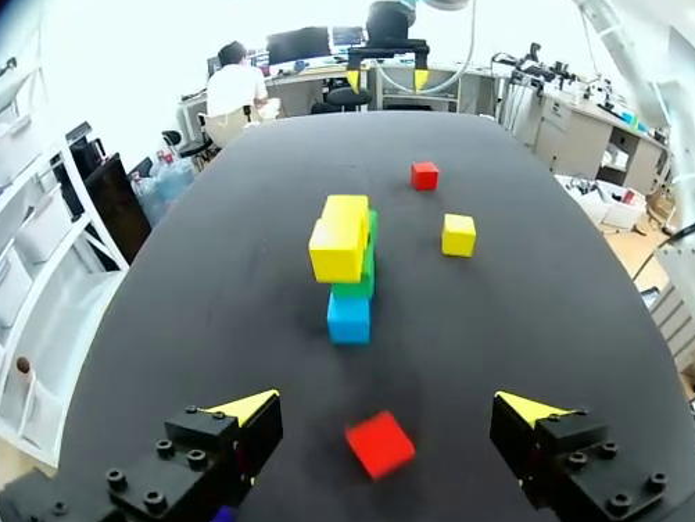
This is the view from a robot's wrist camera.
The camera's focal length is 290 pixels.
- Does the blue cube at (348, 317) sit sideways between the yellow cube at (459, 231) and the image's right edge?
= no
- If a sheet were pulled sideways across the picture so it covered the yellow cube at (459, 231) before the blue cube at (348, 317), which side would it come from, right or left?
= right
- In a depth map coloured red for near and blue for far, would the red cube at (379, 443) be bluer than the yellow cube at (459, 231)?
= no
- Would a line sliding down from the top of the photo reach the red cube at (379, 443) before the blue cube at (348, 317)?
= no
